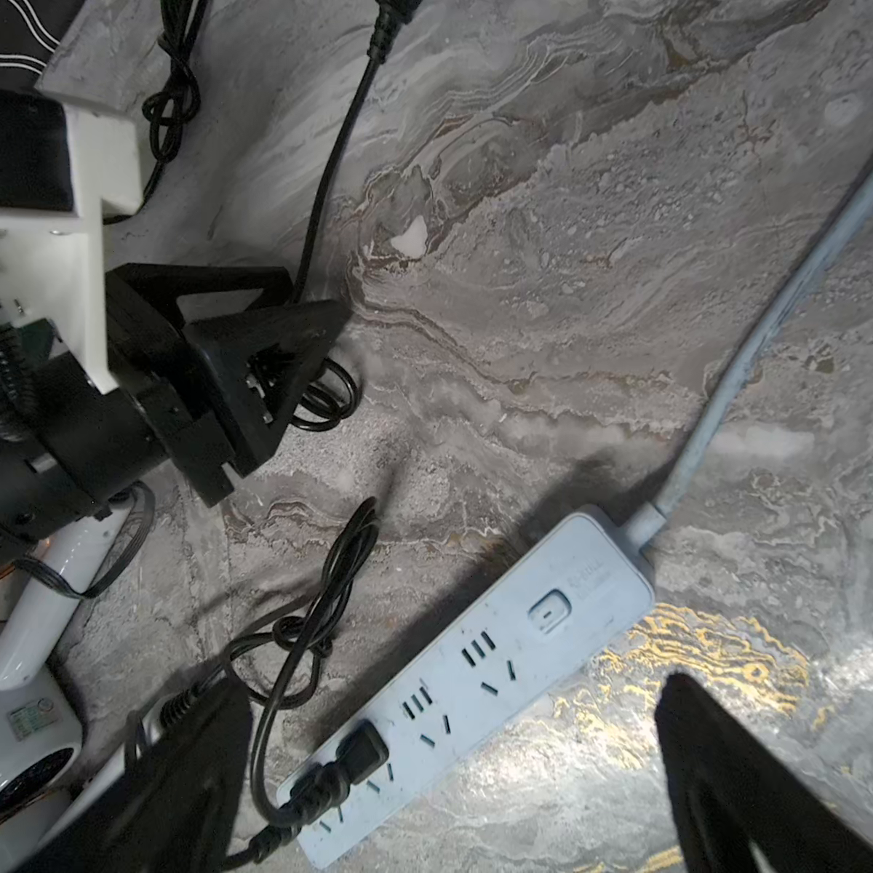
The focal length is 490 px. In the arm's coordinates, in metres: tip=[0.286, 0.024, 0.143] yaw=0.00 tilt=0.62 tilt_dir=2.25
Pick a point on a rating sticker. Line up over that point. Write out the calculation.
Rating sticker: at (27, 714)
Spot straight below the gripper: (573, 568)
Gap right in the picture ≈ -0.388 m
Gap up in the picture ≈ -0.144 m
Picture right, in the arm's axes = (cos(yaw), sin(yaw)) = (cos(0.00), sin(0.00)) = (1.000, 0.000)
Picture up, in the arm's axes = (-sin(yaw), cos(yaw)) = (0.000, 1.000)
Move = gap right × picture right + gap up × picture up = -0.388 × (1.000, 0.000) + (-0.144) × (0.000, 1.000) = (-0.388, -0.144) m
Goal = tip + move = (0.286, 0.024) + (-0.388, -0.144) = (-0.102, -0.120) m
Distance to move = √((-0.388)² + (-0.144)²) = 0.414 m
Already lined up (within 0.02 m)? 0.414 ≥ 0.02, so no
